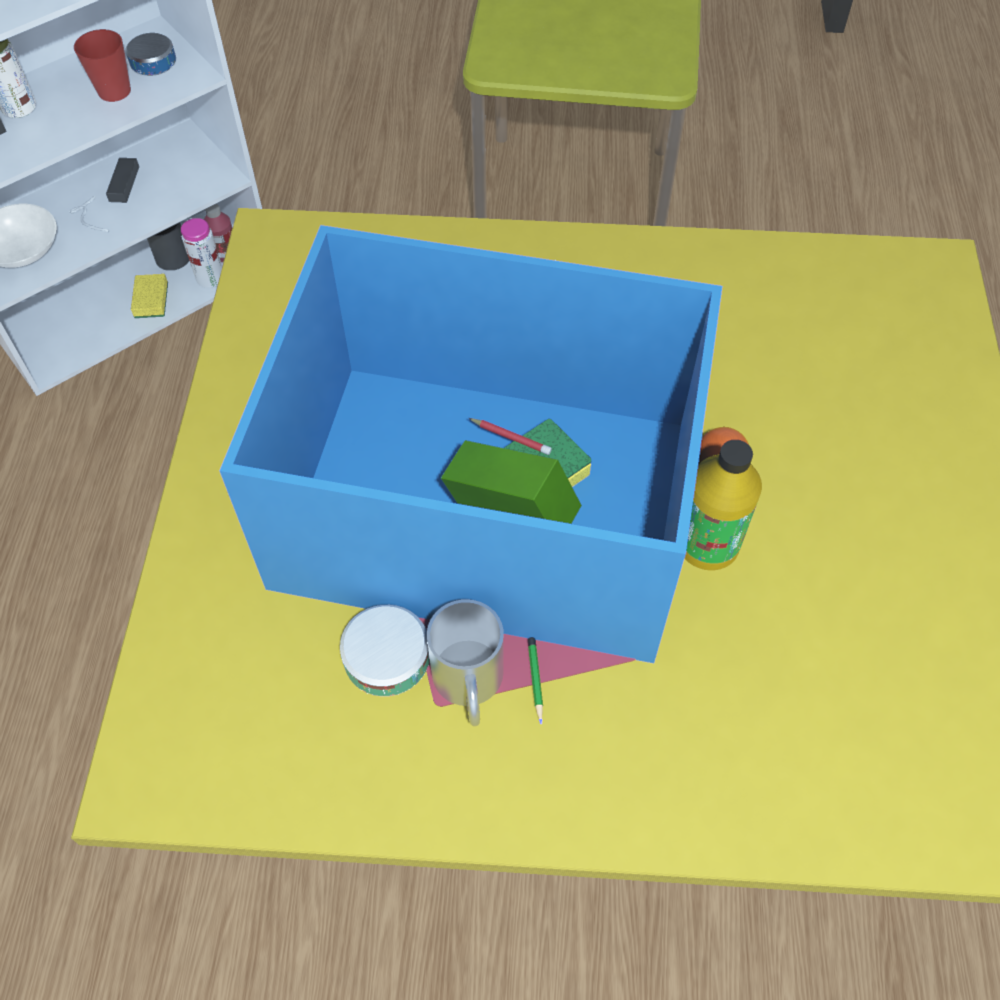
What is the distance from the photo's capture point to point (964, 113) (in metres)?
2.712

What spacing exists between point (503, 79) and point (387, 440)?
111.1cm

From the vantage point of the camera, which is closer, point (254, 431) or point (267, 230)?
point (254, 431)

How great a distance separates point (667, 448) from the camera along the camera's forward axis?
1226 millimetres

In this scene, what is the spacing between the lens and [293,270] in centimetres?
137.2

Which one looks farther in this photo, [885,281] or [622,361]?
[885,281]

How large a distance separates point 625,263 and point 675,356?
0.896ft

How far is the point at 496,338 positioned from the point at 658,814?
20.12 inches

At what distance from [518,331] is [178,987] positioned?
45.31 inches

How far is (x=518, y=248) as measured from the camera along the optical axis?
4.566 feet

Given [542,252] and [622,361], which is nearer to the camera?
[622,361]

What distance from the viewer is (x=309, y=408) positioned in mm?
1147

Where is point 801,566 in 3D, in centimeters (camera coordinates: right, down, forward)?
(31.2, 6.9, 115.1)

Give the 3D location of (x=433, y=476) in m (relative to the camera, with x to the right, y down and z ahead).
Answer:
(-0.072, -0.026, 1.207)

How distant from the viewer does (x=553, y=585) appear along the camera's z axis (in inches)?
39.37

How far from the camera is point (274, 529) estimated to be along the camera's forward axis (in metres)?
1.021

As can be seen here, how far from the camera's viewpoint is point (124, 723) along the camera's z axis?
1.061 m
